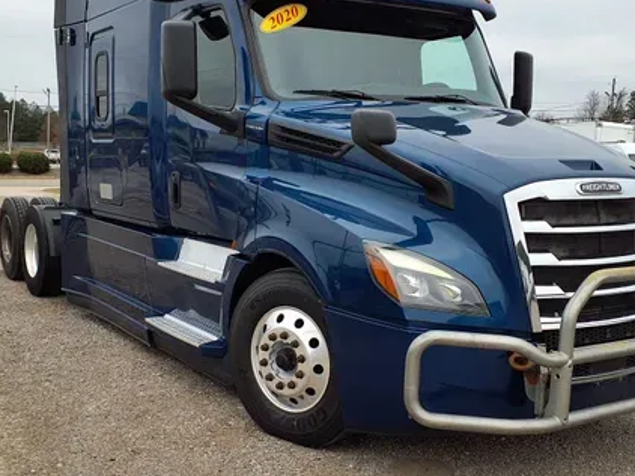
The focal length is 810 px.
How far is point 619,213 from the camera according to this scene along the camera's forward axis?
3.94 metres

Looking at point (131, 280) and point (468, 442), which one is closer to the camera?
point (468, 442)

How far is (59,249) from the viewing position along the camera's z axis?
7859 mm

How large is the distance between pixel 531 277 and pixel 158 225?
289cm

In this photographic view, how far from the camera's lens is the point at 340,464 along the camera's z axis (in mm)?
3990

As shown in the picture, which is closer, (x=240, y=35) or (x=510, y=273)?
(x=510, y=273)

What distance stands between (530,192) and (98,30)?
13.8 ft

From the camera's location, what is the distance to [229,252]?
481 centimetres

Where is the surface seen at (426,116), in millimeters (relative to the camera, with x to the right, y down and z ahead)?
(604, -671, 4499)

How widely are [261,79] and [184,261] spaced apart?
1330 millimetres

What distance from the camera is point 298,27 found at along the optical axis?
477 cm

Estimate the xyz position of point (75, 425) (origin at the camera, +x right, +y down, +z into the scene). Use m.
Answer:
(-1.34, 1.04, 4.47)

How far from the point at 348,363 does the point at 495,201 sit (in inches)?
39.9

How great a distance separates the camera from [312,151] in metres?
4.21

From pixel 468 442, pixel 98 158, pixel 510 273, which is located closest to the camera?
pixel 510 273

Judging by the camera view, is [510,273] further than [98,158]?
No

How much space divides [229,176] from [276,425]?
1.47m

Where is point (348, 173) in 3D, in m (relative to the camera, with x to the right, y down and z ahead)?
(0.15, -0.32, 4.07)

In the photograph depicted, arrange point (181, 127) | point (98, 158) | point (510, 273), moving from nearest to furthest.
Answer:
point (510, 273), point (181, 127), point (98, 158)

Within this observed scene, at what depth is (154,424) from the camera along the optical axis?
4.53 meters

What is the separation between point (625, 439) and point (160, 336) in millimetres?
2938

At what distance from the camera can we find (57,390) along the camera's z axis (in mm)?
5089

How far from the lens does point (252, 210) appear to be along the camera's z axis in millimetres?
4524
